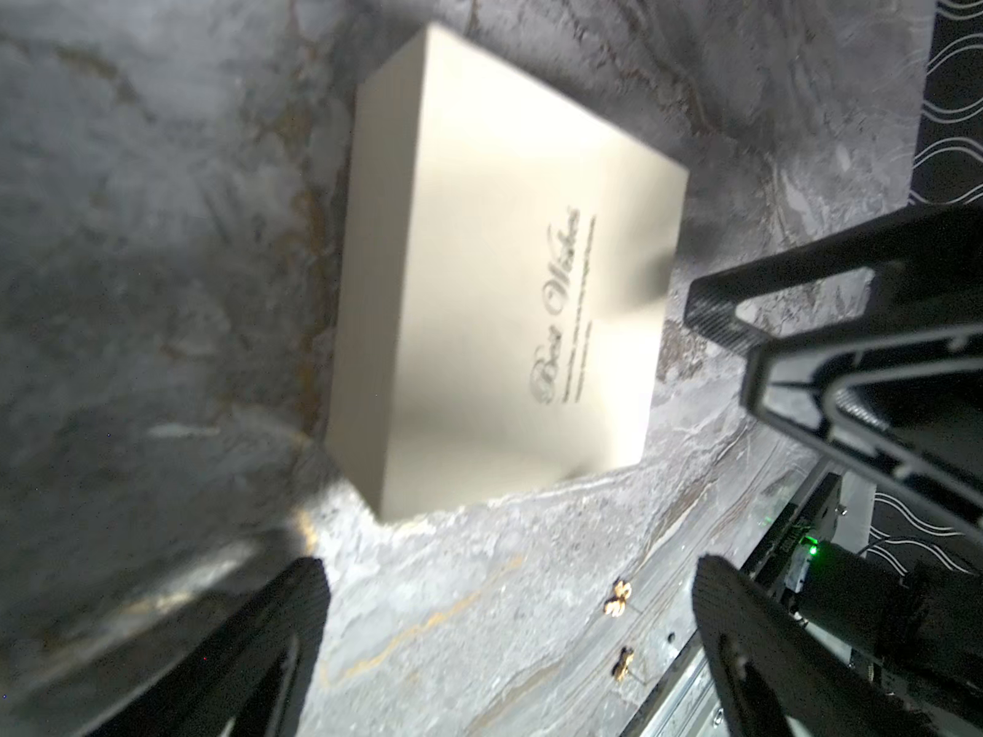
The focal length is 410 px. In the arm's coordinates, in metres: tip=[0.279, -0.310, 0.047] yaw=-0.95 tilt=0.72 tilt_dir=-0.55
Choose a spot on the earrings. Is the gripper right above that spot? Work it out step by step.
Earrings: pixel (618, 590)
Going straight down, the gripper lands at: (437, 508)
Offset right in the picture ~ 0.092 m
Offset up in the picture ~ -0.077 m
Picture right, in the arm's axes = (cos(yaw), sin(yaw)) = (cos(-0.95), sin(-0.95)) = (0.582, -0.813)
Picture up, in the arm's axes = (-sin(yaw), cos(yaw)) = (0.813, 0.582)
Move = offset right * picture right + offset up * picture up = 0.092 * (0.582, -0.813) + (-0.077) * (0.813, 0.582) = (-0.009, -0.120) m
Target = tip + move = (0.279, -0.310) + (-0.009, -0.120) = (0.270, -0.430) m
Length of the move = sqrt((-0.009)**2 + (-0.120)**2) = 0.120 m
Lined up (within 0.02 m)? 0.120 >= 0.02, so no
